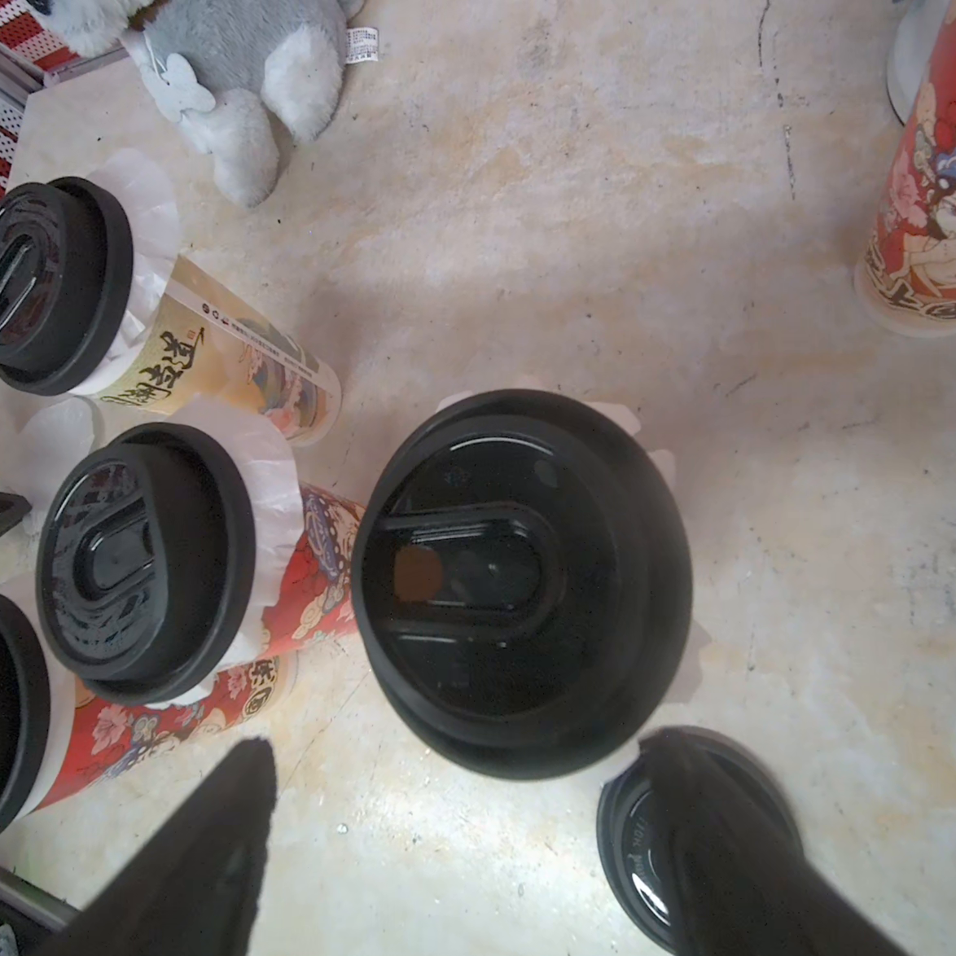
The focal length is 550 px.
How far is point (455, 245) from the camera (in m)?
0.372
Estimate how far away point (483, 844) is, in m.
0.297
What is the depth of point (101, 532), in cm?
18.6
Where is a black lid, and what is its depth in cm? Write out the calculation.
Pixel: (522, 566)
Edges: (363, 635), (683, 531)
Size in the image = √((683 − 363)² + (635 − 531)²) = 336 px
Real size ≈ 7.8 cm
Depth = focal length × real size ÷ size in the image = 550 × 7.8 ÷ 336 = 12.8 cm
